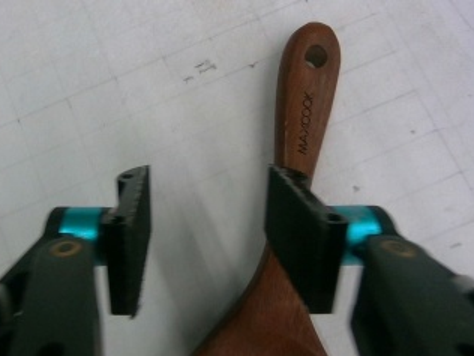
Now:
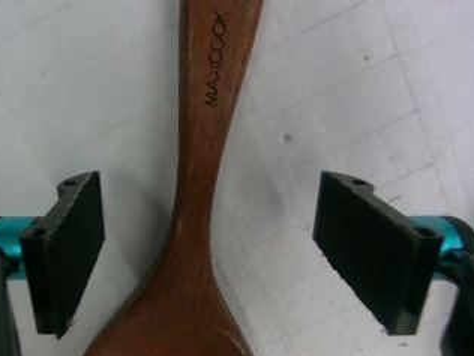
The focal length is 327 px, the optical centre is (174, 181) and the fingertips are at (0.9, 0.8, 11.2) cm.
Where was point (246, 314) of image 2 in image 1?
[329, 349]
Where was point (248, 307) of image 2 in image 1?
[330, 342]
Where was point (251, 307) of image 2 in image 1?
[333, 342]
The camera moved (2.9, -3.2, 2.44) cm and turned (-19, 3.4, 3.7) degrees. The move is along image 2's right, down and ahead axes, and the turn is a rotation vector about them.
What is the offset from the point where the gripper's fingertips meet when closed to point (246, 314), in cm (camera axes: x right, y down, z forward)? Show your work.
In image 1: (329, 349)
Lens distortion: small
With the camera's turn undone = (329, 349) rotated by (19, -3.4, -3.7) degrees = (298, 218)
Parallax in y = 218 − 314 = -96 px
Pixels from centre = 218 − 181 = 37 px
Depth = (focal length × move down − pixels from centre × move ahead) ÷ parallax = (327 × (-3.2) − 37 × 2.44) ÷ (-96) = (-1046.4 − 90.28) ÷ (-96) = -1136.68 ÷ (-96) = 11.8 cm
Right of the camera = (x − centre x) × depth ÷ focal length = (246 − 174) × 11.8 ÷ 327 = 2.6 cm
Down from the camera = (y − centre y) × depth ÷ focal length = (314 − 181) × 11.8 ÷ 327 = 4.8 cm
Offset = (right, down, depth) − fingertips = (2.6, 4.8, 11.8) − (0.9, 0.8, 11.2) = (1.7, 4.0, 0.6) cm
Between the fingers? no
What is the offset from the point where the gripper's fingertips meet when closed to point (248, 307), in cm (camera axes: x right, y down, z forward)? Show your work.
In image 1: (330, 342)
Lens distortion: small
With the camera's turn undone = (330, 342) rotated by (19, -3.4, -3.7) degrees = (300, 212)
Parallax in y = 212 − 307 = -95 px
Pixels from centre = 212 − 181 = 31 px
Depth = (focal length × move down − pixels from centre × move ahead) ÷ parallax = (327 × (-3.2) − 31 × 2.44) ÷ (-95) = (-1046.4 − 75.64) ÷ (-95) = -1122.04 ÷ (-95) = 11.8 cm
Right of the camera = (x − centre x) × depth ÷ focal length = (248 − 174) × 11.8 ÷ 327 = 2.7 cm
Down from the camera = (y − centre y) × depth ÷ focal length = (307 − 181) × 11.8 ÷ 327 = 4.5 cm
Offset = (right, down, depth) − fingertips = (2.7, 4.5, 11.8) − (0.9, 0.8, 11.2) = (1.8, 3.7, 0.6) cm
Between the fingers? no
